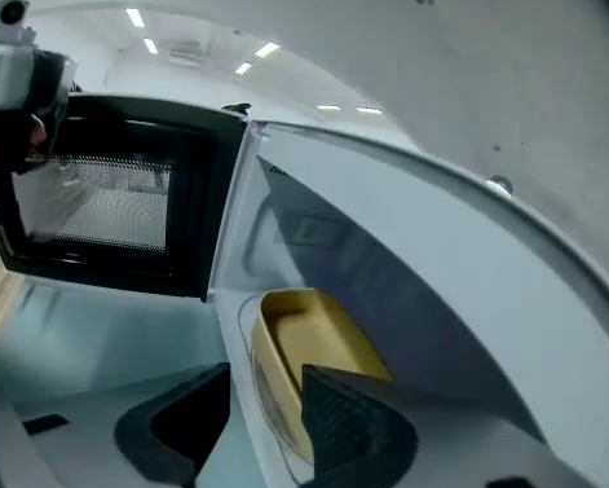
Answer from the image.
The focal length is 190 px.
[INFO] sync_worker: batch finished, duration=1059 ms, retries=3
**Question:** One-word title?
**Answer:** Microwave

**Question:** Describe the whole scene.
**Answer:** A white microwave stands with its dark-framed door open and a yellow, rectangular container inside. Two black gripper fingers reach in from the bottom edge, and part of another device is visible at the upper left. Bright ceiling lights shine in the room behind.

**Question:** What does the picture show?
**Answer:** It shows an open microwave with a yellow container inside, seen from a gripper's camera.

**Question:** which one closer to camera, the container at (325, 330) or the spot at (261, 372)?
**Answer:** spot at (261, 372)

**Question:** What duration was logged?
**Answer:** The logged duration was 1059 ms.

